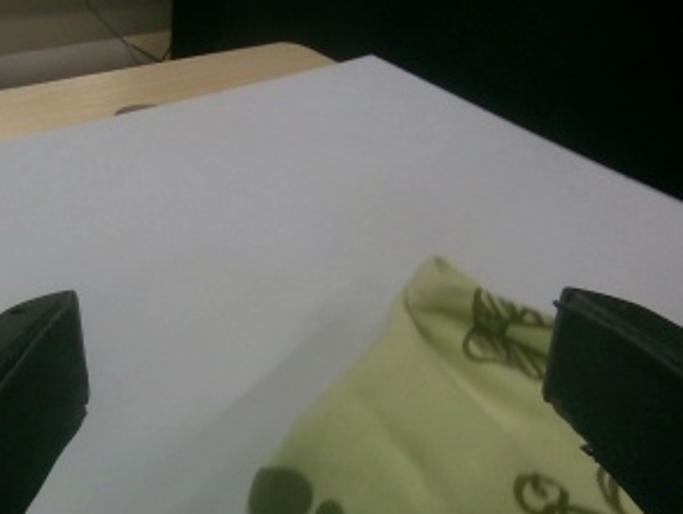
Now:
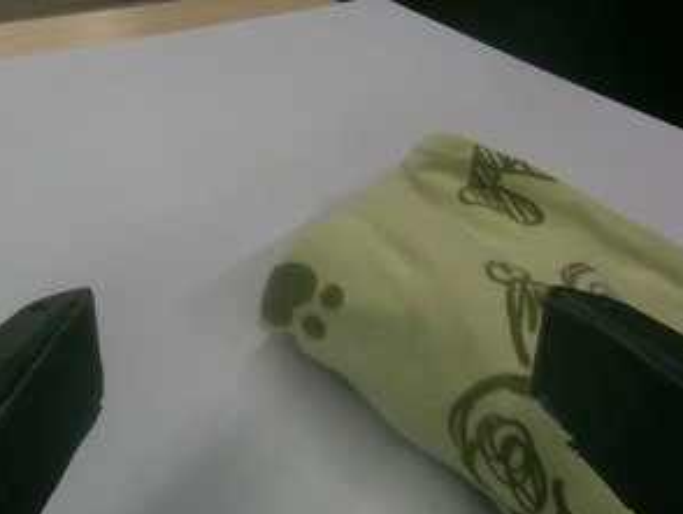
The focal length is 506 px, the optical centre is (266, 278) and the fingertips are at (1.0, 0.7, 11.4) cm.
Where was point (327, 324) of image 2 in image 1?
out of view
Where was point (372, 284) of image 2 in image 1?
[379, 507]
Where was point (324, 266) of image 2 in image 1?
[320, 474]
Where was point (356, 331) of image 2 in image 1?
out of view
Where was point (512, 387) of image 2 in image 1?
out of view
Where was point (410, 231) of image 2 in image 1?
[421, 427]
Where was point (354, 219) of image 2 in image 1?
[354, 402]
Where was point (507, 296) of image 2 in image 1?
out of view
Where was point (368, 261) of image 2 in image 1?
[373, 470]
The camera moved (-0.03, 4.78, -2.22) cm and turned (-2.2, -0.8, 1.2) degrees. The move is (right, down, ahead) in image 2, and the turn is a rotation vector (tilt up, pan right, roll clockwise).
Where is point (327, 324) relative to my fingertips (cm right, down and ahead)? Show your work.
Match in image 1: out of view, so can't triangulate
Estimated depth ≈ 15.0 cm
Right of the camera = (x − centre x) × depth ÷ focal length = (327 − 266) × 15.0 ÷ 506 = 1.8 cm
Down from the camera = (y − centre y) × depth ÷ focal length = (324 − 278) × 15.0 ÷ 506 = 1.4 cm
From the fingertips = (right, down, depth) − fingertips = (1.8, 1.4, 15.0) − (1.0, 0.7, 11.4) = (0.8, 0.7, 3.6) cm
Would the fingertips close on that exact spot? no
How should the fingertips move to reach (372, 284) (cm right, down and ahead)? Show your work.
Match in image 1: (379, 507)
Lens distortion: small
With the camera's turn undone = (379, 507) rotated by (2.2, 0.8, -1.2) degrees = (389, 482)
Shift in y = 482 − 284 = 198 px
Pixels from centre = 482 − 278 = 204 px
Depth = (focal length × move down − pixels from centre × move ahead) ÷ shift = (506 × 4.78 − 204 × (-2.22)) ÷ 198 = (2418.68 − (-452.88)) ÷ 198 = 2871.56 ÷ 198 = 14.5 cm
Right of the camera = (x − centre x) × depth ÷ focal length = (372 − 266) × 14.5 ÷ 506 = 3.0 cm
Down from the camera = (y − centre y) × depth ÷ focal length = (284 − 278) × 14.5 ÷ 506 = 0.2 cm
From the fingertips = (right, down, depth) − fingertips = (3.0, 0.2, 14.5) − (1.0, 0.7, 11.4) = (2.0, -0.5, 3.1) cm
Would the fingertips close on that exact spot? no
